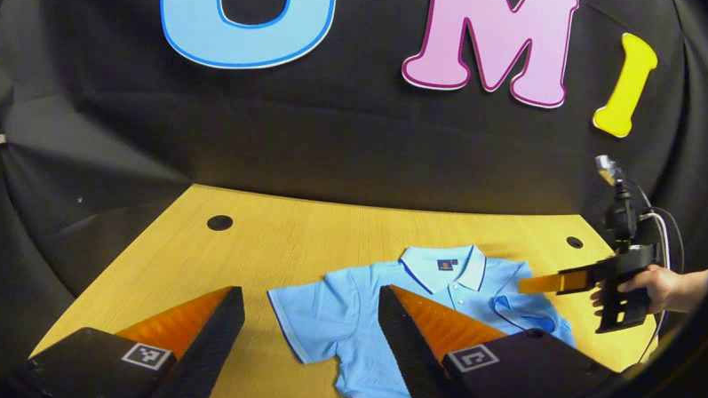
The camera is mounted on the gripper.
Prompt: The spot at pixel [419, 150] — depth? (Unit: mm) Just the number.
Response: 511

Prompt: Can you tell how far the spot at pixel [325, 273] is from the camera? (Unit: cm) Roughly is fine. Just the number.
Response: 47

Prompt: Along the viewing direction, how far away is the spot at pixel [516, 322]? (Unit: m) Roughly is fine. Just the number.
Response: 0.38

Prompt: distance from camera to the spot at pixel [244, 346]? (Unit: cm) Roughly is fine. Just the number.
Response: 31

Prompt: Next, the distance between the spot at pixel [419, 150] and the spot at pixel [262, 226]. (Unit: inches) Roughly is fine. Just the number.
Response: 14

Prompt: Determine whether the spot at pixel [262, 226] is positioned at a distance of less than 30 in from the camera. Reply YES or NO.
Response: YES.

